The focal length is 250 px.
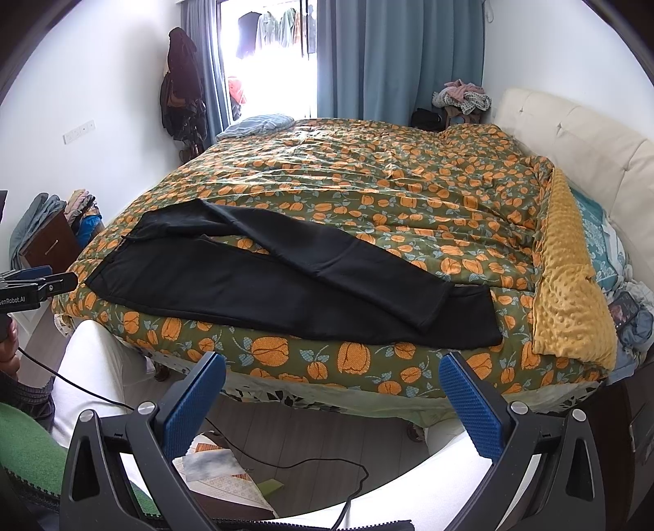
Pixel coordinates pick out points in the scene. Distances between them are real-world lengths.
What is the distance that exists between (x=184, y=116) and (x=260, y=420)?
3.339 m

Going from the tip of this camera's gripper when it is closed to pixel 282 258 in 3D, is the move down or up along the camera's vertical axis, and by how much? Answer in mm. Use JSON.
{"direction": "up", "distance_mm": 87}

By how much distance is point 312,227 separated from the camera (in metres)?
0.641

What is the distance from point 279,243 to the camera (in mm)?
591

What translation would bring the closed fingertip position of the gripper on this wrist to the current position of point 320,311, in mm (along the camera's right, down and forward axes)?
(-14, 17, 319)

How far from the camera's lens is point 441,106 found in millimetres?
2148

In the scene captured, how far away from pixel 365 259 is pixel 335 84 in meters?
2.865

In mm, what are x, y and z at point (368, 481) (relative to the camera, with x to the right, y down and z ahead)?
(133, 659, 634)

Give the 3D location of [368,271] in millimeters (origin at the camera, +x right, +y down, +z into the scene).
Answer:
(84, -20, 522)

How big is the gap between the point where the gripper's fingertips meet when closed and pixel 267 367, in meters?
0.315

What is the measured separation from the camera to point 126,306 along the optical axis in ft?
1.517

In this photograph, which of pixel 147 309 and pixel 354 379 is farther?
pixel 147 309

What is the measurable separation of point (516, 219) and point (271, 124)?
5.448ft

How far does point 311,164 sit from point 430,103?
2404mm

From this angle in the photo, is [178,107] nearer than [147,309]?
No

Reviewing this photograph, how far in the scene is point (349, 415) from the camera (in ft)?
2.699

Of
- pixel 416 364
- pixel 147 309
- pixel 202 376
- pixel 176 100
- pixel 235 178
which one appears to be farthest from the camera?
pixel 176 100

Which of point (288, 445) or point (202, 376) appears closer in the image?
point (202, 376)

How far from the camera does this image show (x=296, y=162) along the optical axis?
1.039m

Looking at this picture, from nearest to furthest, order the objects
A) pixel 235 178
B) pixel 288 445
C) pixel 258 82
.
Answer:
pixel 288 445 → pixel 235 178 → pixel 258 82

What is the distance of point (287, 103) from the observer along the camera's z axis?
298.9 cm

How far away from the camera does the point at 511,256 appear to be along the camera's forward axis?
579 mm

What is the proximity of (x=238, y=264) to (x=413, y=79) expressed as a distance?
289.5cm

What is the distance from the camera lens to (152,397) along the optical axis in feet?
2.703

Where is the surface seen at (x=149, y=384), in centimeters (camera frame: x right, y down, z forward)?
(-81.3, 47.3, 87.0)

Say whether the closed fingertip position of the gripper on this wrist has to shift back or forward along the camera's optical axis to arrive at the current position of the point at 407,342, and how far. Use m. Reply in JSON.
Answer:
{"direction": "forward", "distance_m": 0.275}

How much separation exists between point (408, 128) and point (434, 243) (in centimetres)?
159.8
